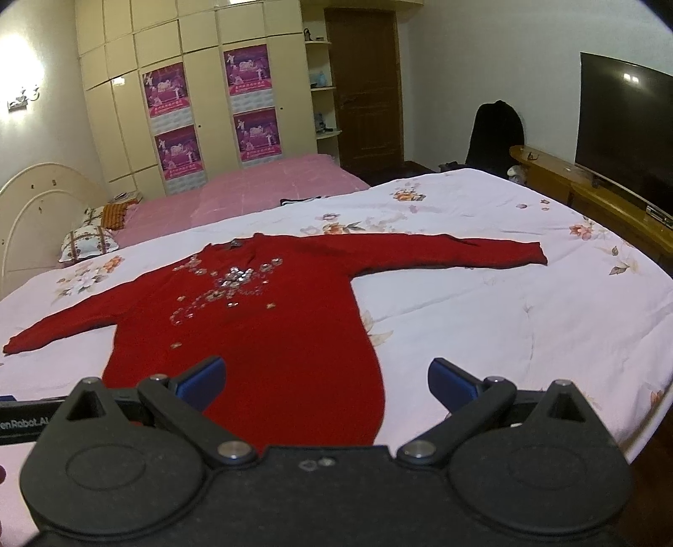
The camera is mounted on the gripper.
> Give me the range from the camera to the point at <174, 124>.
227cm
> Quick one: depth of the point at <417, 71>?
281cm
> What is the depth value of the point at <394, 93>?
311cm
